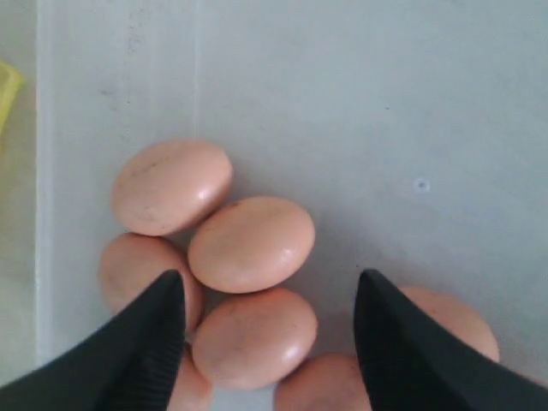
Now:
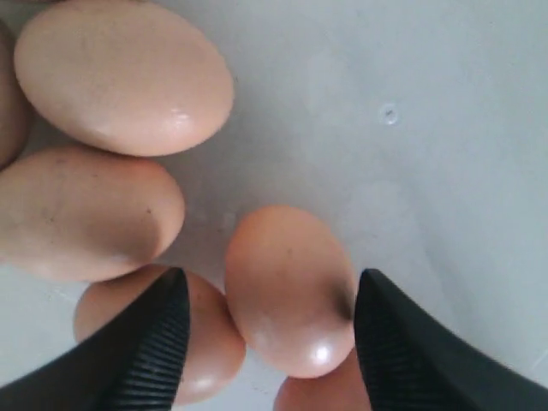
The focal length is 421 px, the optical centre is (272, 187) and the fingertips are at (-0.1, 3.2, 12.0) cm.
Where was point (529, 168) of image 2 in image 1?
out of view
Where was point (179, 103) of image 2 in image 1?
[283, 245]
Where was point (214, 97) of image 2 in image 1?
[301, 229]
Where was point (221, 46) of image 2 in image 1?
[292, 198]
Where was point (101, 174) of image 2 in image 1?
[258, 308]
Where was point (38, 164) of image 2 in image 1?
[219, 316]
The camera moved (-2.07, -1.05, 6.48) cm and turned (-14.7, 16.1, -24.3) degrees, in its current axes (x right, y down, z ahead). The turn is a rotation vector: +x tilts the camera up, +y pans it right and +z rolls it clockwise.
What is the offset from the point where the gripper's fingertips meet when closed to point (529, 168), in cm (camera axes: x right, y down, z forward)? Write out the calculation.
Same point in image 1: out of view, so can't triangulate
Estimated depth: about 15.4 cm
Right of the camera = (x - centre x) * depth / focal length = (529 - 272) * 15.4 / 421 = 9.4 cm
Down from the camera = (y - centre y) * depth / focal length = (168 - 187) * 15.4 / 421 = -0.7 cm
From the fingertips = (right, down, depth) - fingertips = (9.4, -0.7, 15.4) - (-0.1, 3.2, 12.0) = (9.5, -3.9, 3.4) cm
If I closed now, would that point be between the fingertips? no
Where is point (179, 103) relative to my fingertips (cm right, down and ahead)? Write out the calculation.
Same point in image 1: (283, 245)
Lens distortion: small, but the parallax is too slight for a reliable depth
Estimated depth: about 10.5 cm
Right of the camera = (x - centre x) * depth / focal length = (179 - 272) * 10.5 / 421 = -2.3 cm
Down from the camera = (y - centre y) * depth / focal length = (103 - 187) * 10.5 / 421 = -2.1 cm
From the fingertips = (right, down, depth) - fingertips = (-2.3, -2.1, 10.5) - (-0.1, 3.2, 12.0) = (-2.2, -5.3, -1.5) cm
If I closed now, would that point be between the fingertips? no
